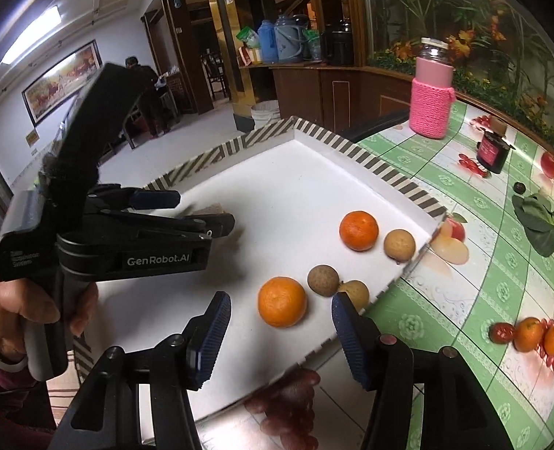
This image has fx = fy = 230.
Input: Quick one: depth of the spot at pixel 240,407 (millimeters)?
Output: 113 millimeters, roughly.
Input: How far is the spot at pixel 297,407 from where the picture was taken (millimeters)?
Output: Somewhere near 110 millimeters.
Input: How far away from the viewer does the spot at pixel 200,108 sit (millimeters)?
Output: Looks like 3181 millimeters.
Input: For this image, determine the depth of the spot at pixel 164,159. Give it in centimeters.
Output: 219.2 centimeters.
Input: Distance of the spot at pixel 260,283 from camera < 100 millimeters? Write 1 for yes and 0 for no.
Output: 0
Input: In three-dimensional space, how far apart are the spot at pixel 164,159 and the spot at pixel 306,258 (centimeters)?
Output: That's roughly 249.1 centimeters.
